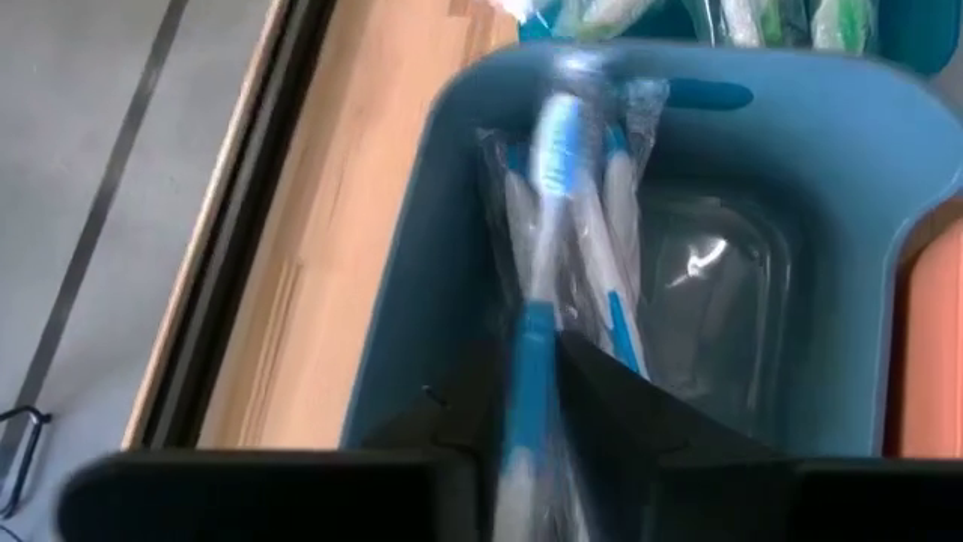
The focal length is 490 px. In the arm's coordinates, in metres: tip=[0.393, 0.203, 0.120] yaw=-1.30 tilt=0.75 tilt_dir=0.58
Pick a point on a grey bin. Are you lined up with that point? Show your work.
Grey bin: pixel (843, 166)
Going straight down, the gripper lands at: (529, 360)
Error right in the picture: about 0.088 m
Error up in the picture: about 0.059 m
Picture right, in the arm's axes = (cos(yaw), sin(yaw)) = (cos(-1.30), sin(-1.30)) = (0.267, -0.964)
Picture up, in the arm's axes = (-sin(yaw), cos(yaw)) = (0.964, 0.267)
Move = error right * picture right + error up * picture up = 0.088 * (0.267, -0.964) + 0.059 * (0.964, 0.267) = (0.080, -0.069) m
Goal = tip + move = (0.393, 0.203) + (0.080, -0.069) = (0.473, 0.134) m
Distance to move = sqrt(0.080^2 + (-0.069)^2) = 0.106 m
Lined up (within 0.02 m)? 0.106 >= 0.02, so no
